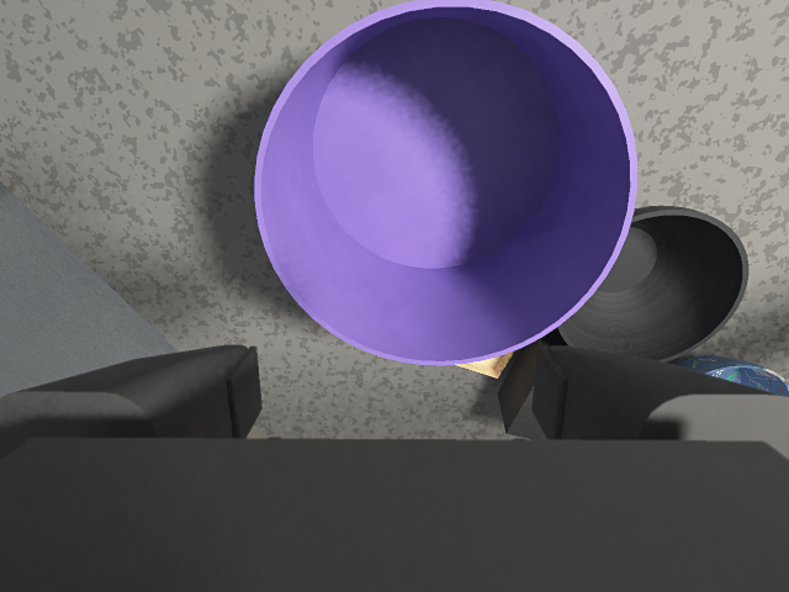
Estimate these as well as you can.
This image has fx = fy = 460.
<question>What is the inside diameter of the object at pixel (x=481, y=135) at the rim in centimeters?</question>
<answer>19 cm</answer>
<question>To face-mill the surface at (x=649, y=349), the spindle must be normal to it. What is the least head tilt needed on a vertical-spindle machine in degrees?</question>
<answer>75°</answer>
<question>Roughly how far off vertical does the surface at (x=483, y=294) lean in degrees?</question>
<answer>2°</answer>
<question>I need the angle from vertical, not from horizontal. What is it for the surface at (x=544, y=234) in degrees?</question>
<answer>2°</answer>
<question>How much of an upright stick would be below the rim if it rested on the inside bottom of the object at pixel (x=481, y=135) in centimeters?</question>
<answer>12 cm</answer>
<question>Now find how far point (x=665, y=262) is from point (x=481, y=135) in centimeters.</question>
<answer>19 cm</answer>
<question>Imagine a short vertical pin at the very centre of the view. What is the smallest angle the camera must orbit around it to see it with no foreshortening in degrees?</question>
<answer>59°</answer>
